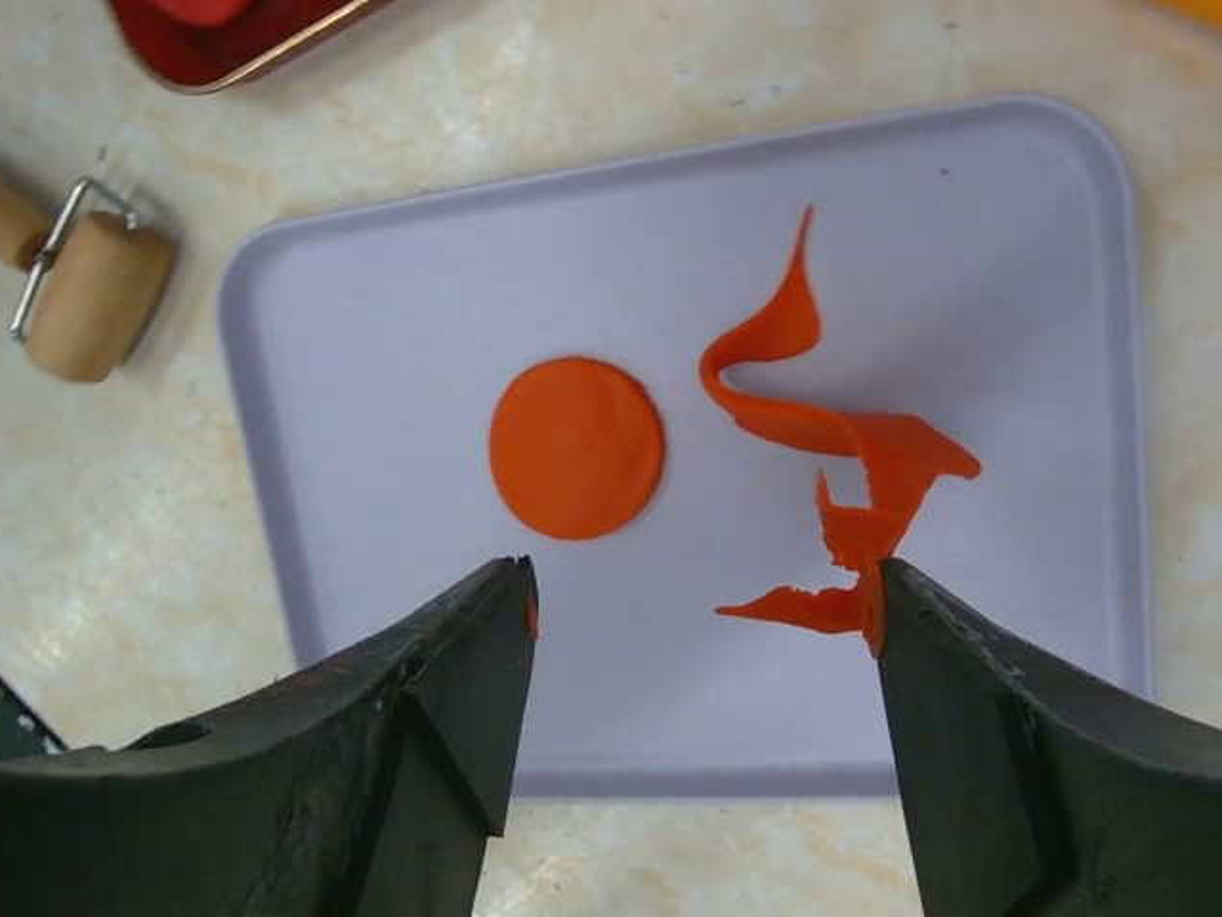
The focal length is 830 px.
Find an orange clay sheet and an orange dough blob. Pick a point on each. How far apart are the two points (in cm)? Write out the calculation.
Orange clay sheet: pixel (907, 453), depth ≈ 25.7 cm
Orange dough blob: pixel (575, 428), depth ≈ 28.6 cm
Offset in the image plane ≈ 10.8 cm
Depth offset = 28.6 - 25.7 = 2.9 cm
Distance = √(offset in the image plane² + depth offset²) = √(10.8² + 2.9²) = 11.2 cm
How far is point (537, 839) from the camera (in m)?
0.328
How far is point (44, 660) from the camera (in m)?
0.360
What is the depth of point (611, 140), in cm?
27.1
